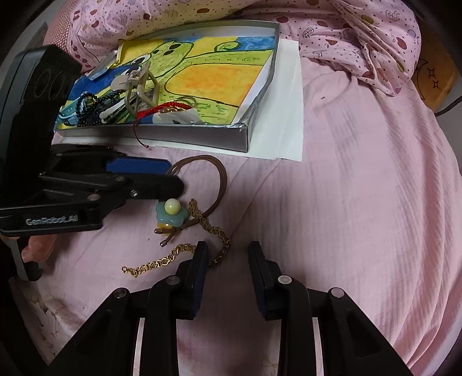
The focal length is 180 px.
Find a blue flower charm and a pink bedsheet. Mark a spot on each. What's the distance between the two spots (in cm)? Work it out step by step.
Blue flower charm: at (177, 219), depth ~ 11.9 cm
Pink bedsheet: at (366, 217), depth ~ 10.2 cm
Difference across the image ~ 13.7 cm
Depth difference = 11.9 - 10.2 = 1.7 cm
Distance = sqrt(difference across the image**2 + depth difference**2) = sqrt(13.7**2 + 1.7**2) = 13.8 cm
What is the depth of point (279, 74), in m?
0.164
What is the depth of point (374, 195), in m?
0.105
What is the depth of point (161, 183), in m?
0.115
